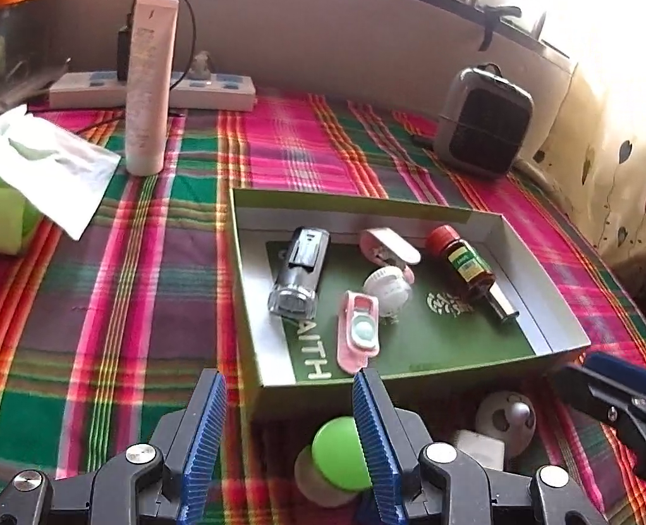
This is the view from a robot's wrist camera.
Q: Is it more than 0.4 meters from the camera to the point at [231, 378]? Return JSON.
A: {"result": false}
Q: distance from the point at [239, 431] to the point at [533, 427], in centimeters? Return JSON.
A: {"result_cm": 16.7}
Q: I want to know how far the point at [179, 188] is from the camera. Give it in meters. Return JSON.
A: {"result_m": 0.287}
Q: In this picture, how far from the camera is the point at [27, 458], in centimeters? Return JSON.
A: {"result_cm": 12.0}
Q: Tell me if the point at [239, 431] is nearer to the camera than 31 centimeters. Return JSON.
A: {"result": true}
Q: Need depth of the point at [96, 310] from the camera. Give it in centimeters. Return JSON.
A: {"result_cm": 19.0}
